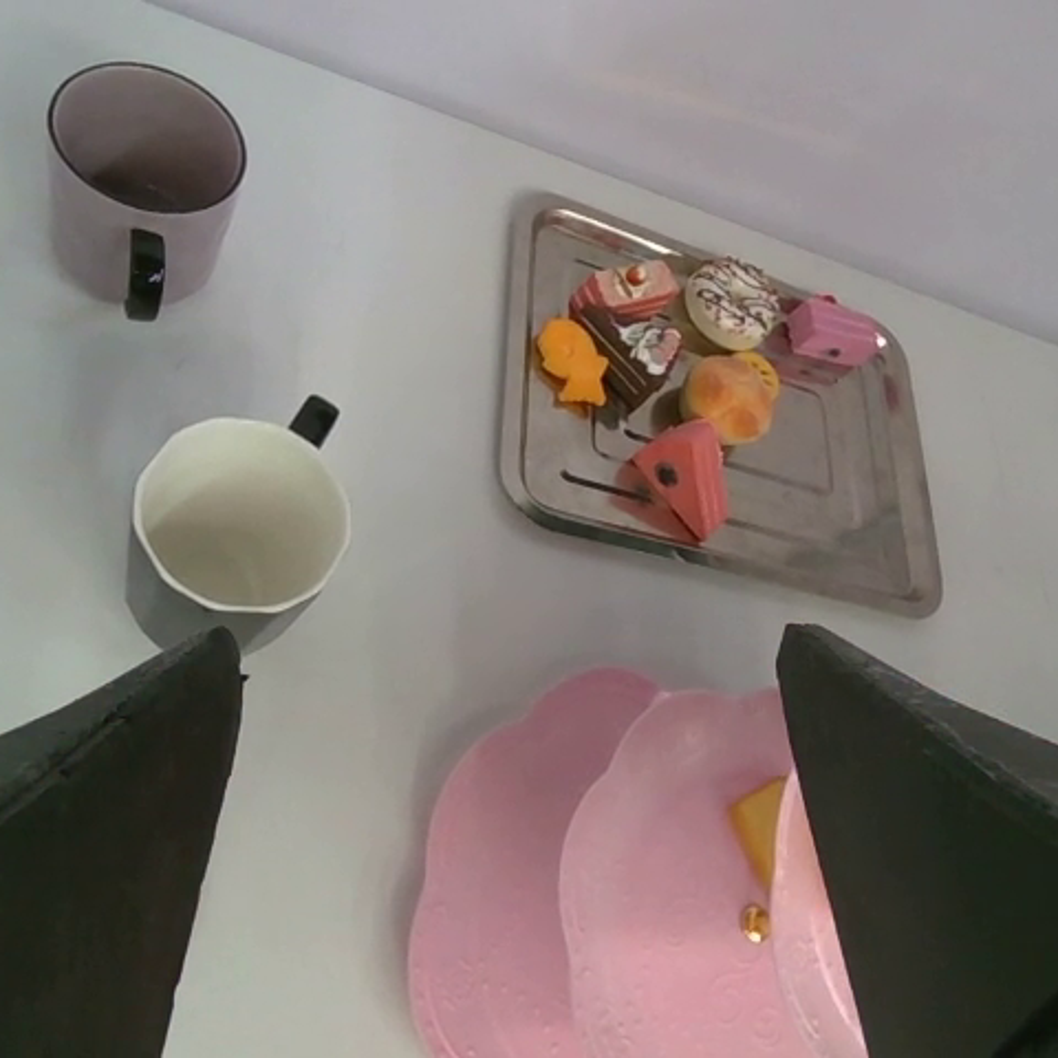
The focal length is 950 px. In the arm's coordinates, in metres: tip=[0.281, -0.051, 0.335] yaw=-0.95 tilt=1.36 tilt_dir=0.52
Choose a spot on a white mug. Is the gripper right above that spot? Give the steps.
White mug: at (239, 501)
Where the gripper would land: (204, 870)
Offset right in the picture ≈ -0.013 m, ignoring height (the point only appears right of the landing spot because of the viewpoint)
Offset up in the picture ≈ 0.152 m
Picture right, in the arm's axes = (cos(yaw), sin(yaw)) = (cos(-0.95), sin(-0.95)) = (0.582, -0.813)
Picture up, in the arm's axes = (-sin(yaw), cos(yaw)) = (0.813, 0.582)
Move = offset right × picture right + offset up × picture up = -0.013 × (0.582, -0.813) + 0.152 × (0.813, 0.582) = (0.116, 0.099) m
Target = tip + move = (0.281, -0.051) + (0.116, 0.099) = (0.397, 0.048) m
Distance to move = √(0.116² + 0.099²) = 0.153 m
Lined up (within 0.02 m)? 0.153 ≥ 0.02, so no
